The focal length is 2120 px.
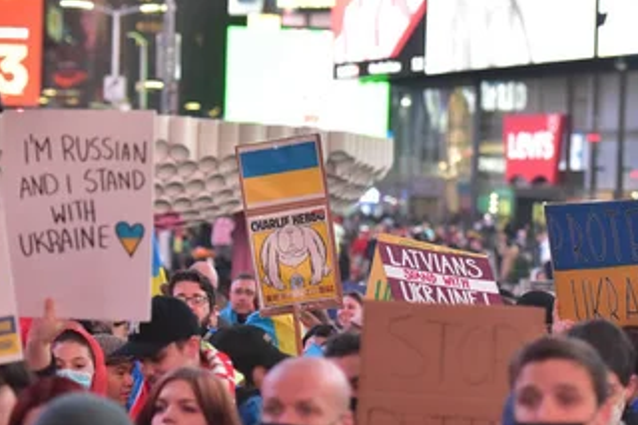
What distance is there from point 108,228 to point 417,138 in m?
47.0

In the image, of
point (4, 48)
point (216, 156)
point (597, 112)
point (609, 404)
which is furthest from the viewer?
point (4, 48)

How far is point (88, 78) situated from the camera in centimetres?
7064

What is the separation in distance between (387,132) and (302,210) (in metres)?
45.8

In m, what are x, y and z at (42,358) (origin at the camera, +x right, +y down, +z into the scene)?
(-1.04, 0.55, 7.95)

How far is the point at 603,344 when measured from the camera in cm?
801

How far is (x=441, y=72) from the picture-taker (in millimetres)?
45270

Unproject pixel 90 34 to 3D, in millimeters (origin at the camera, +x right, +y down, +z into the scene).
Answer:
(-7676, -5967, 71343)

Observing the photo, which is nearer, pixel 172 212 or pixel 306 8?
pixel 172 212

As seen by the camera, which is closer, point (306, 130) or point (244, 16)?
point (306, 130)

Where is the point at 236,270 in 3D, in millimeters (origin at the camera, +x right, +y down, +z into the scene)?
(-951, 664, 24373)

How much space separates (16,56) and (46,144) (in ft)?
161

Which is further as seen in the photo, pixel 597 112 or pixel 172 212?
pixel 597 112

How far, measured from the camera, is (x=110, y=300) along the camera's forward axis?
825 centimetres

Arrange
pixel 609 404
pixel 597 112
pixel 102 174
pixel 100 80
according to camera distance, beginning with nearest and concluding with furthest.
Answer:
pixel 609 404
pixel 102 174
pixel 597 112
pixel 100 80

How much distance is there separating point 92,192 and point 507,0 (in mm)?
33455

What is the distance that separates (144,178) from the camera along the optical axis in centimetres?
856

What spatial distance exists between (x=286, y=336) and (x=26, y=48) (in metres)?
45.5

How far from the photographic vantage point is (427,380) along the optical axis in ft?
23.2

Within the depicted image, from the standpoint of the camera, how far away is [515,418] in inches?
234

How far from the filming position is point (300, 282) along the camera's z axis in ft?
36.8

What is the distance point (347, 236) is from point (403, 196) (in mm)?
12311

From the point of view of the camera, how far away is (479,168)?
50.7 metres
